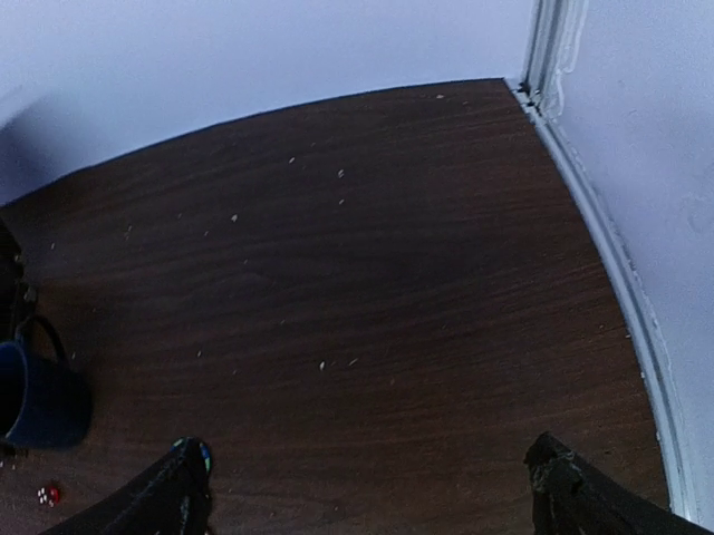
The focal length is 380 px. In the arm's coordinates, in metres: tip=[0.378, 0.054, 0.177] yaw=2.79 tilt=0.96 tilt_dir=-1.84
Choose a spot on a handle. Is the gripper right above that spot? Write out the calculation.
Handle: at (40, 320)
Spot straight below the gripper: (397, 469)
Gap right in the picture ≈ -0.391 m
Gap up in the picture ≈ 0.113 m
Picture right, in the arm's axes = (cos(yaw), sin(yaw)) = (cos(2.79), sin(2.79)) = (-0.939, 0.344)
Picture up, in the arm's axes = (-sin(yaw), cos(yaw)) = (-0.344, -0.939)
Move = gap right × picture right + gap up × picture up = -0.391 × (-0.939, 0.344) + 0.113 × (-0.344, -0.939) = (0.328, -0.241) m
New position = tip + move = (0.378, 0.054) + (0.328, -0.241) = (0.706, -0.187) m
Length of the move = √(0.328² + (-0.241)²) = 0.407 m
Lined up (within 0.02 m)? 0.407 ≥ 0.02, so no
